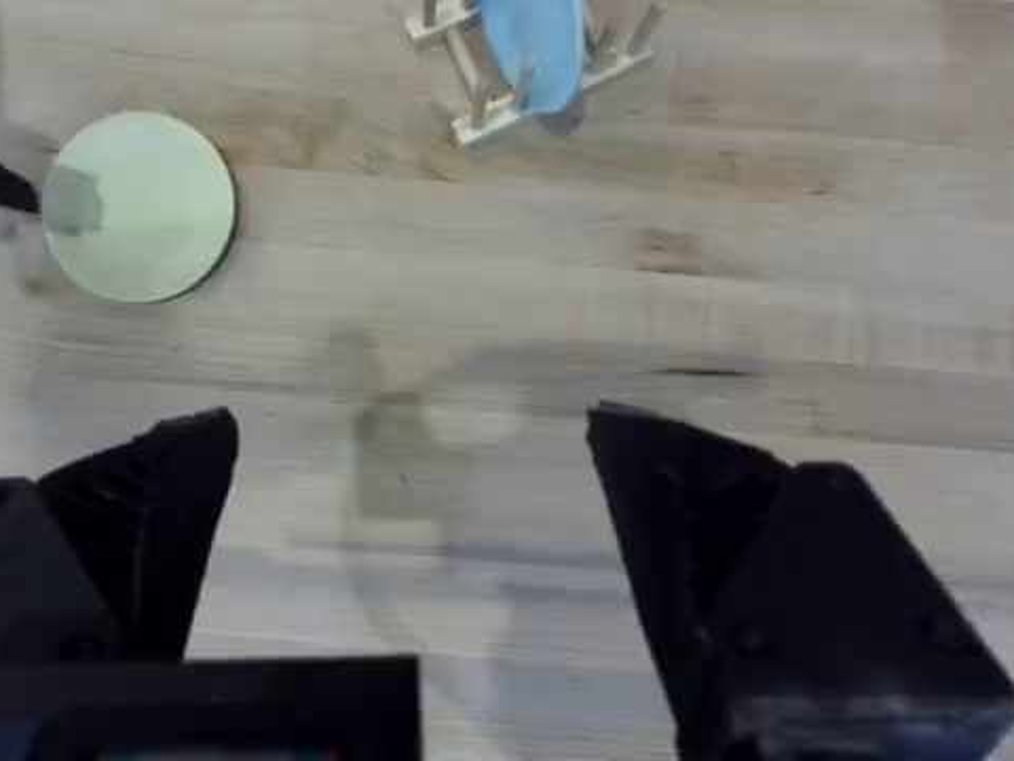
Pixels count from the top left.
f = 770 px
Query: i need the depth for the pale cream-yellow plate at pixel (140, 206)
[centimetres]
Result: About 46.7 centimetres.
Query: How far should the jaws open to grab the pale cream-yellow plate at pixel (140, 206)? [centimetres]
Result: I'd put it at 11.6 centimetres.
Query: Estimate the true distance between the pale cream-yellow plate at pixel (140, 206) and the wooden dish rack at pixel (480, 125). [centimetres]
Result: They're about 20.9 centimetres apart.
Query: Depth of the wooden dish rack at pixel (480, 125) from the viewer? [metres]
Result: Its depth is about 0.452 metres.
